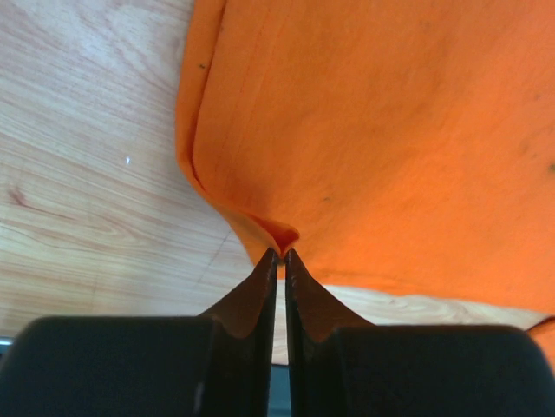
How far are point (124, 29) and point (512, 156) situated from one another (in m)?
0.20

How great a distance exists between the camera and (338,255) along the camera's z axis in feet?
0.64

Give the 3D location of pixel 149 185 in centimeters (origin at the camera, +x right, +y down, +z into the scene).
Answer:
(-5.8, -1.1, 14.5)

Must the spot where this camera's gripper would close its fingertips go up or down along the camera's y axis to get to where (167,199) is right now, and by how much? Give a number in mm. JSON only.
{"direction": "up", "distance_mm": 26}

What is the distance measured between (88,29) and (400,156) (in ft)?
0.45

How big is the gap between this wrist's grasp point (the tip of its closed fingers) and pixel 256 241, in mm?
23

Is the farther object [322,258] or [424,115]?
[322,258]

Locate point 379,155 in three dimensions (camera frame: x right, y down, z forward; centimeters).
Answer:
(4.7, -2.7, 16.4)

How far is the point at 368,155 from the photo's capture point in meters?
0.16

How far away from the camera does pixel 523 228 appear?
0.23 m

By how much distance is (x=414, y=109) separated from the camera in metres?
0.15

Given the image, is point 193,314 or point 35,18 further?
point 193,314

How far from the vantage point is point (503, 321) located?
29.7 cm

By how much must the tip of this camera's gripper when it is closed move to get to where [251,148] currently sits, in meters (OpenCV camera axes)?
(-0.012, -0.047, -0.002)

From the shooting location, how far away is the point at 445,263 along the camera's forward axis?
22.7cm

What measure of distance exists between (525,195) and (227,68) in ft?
0.64

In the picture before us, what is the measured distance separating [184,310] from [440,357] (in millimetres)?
182

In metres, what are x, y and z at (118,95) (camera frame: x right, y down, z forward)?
(-0.060, -0.042, 0.122)

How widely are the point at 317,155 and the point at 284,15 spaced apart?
59 mm

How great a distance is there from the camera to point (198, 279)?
0.18m

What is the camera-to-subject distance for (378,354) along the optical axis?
0.104 feet

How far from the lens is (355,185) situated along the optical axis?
0.560 feet

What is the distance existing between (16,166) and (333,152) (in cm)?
12.9

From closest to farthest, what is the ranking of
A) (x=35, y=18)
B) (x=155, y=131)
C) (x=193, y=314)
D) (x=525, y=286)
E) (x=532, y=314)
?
(x=35, y=18) → (x=155, y=131) → (x=193, y=314) → (x=525, y=286) → (x=532, y=314)

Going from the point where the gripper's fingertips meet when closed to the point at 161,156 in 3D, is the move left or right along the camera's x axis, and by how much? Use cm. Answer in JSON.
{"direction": "left", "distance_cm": 4.9}

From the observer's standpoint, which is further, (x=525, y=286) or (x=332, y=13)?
(x=525, y=286)

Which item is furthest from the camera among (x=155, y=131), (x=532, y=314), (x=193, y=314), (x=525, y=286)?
(x=532, y=314)
